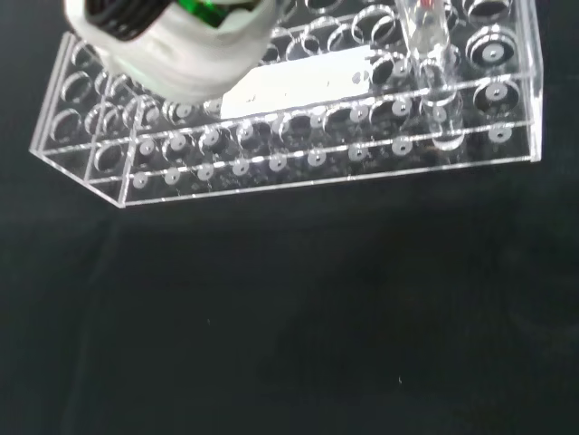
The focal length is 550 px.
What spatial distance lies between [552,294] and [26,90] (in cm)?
39.4

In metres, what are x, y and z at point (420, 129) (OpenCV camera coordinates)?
(0.061, -0.042, 0.262)

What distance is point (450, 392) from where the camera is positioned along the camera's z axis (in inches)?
9.35

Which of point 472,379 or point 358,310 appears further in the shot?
point 358,310

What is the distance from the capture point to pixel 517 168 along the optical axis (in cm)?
26.5

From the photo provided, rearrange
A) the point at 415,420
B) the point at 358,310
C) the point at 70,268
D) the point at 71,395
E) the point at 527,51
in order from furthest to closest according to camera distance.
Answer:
the point at 70,268
the point at 71,395
the point at 358,310
the point at 415,420
the point at 527,51

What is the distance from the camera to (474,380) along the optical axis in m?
0.236

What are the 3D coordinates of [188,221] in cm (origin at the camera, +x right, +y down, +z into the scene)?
(-6.1, 0.2, 32.5)

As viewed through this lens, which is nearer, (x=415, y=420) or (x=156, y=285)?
(x=415, y=420)

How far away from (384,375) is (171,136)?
0.547 ft

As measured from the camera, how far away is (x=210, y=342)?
0.289 metres

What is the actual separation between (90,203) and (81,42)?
0.101 meters

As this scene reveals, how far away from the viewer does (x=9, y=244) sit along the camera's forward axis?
372 mm

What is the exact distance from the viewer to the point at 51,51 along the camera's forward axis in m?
0.439

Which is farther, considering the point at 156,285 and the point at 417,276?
the point at 156,285

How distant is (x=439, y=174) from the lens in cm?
27.8

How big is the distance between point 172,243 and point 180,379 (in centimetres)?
7.8

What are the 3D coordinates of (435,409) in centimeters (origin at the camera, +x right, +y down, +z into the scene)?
(6.1, 8.1, 23.7)

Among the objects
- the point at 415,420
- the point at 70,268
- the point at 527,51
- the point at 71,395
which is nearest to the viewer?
the point at 527,51

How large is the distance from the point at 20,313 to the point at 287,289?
0.583ft

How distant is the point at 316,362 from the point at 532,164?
0.139 m

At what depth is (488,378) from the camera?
23.4cm

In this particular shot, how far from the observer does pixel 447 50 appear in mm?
230
